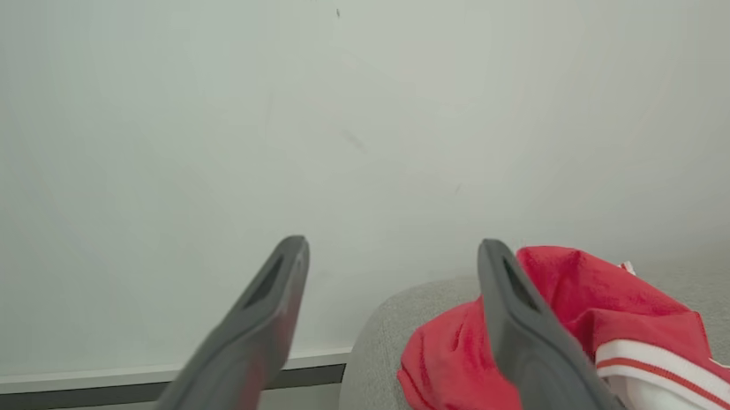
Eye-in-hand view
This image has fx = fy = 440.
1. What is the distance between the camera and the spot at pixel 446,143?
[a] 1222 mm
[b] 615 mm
[b] 615 mm
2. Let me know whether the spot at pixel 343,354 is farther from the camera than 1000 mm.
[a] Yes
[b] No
[b] No
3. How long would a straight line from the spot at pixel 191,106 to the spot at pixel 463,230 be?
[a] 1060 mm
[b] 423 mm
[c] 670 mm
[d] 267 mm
[b] 423 mm
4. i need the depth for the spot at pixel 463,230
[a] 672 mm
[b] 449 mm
[a] 672 mm
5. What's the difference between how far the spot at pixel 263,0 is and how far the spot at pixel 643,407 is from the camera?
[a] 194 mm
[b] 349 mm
[b] 349 mm
